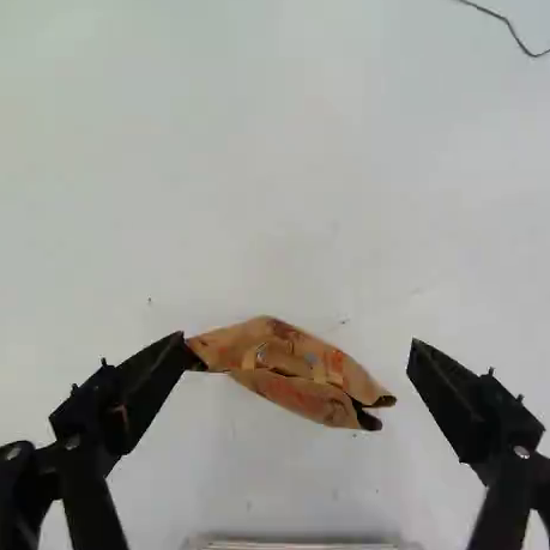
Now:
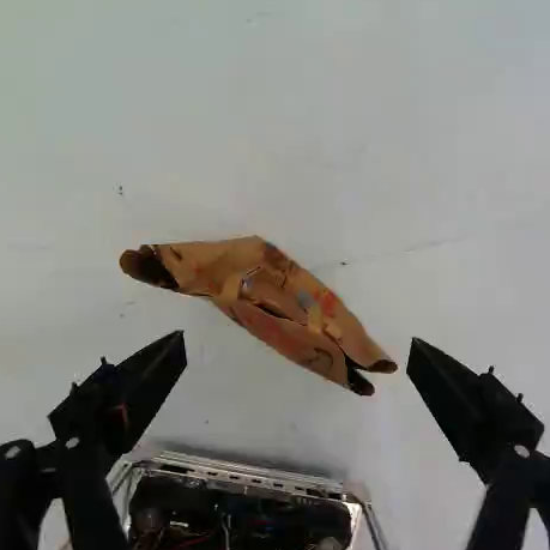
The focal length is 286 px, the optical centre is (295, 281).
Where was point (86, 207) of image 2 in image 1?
[125, 322]
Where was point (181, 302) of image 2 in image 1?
[211, 387]
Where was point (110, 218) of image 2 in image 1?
[145, 326]
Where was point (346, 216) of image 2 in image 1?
[336, 283]
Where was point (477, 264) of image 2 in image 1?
[461, 298]
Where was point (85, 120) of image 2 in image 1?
[120, 255]
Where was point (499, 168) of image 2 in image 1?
[451, 217]
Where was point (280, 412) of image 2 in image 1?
[319, 480]
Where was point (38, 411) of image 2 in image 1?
hidden
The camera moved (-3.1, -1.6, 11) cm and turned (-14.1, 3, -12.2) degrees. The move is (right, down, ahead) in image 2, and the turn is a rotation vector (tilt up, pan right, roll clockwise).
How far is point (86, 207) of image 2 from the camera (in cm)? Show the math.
Match in image 1: (125, 322)
Lens distortion: small
With the camera's turn undone = (125, 322) rotated by (14.1, -3, 12.2) degrees = (105, 212)
Disparity in x = 105 - 86 = 19 px
Pixels from centre = 105 - 295 = -190 px
Depth = (focal length * move right - pixels from centre * move ahead) / disparity = (286 * (-3.1) - (-190) * 11) / 19 = (-886.6 - (-2090)) / 19 = 1203.4 / 19 = 63.3 cm
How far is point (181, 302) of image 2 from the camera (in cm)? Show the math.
Match in image 1: (211, 387)
Lens distortion: small
With the camera's turn undone = (211, 387) rotated by (14.1, -3, 12.2) degrees = (187, 293)
Disparity in y = 293 - 302 = -9 px, too small to triangulate
Depth ≈ 66.1 cm
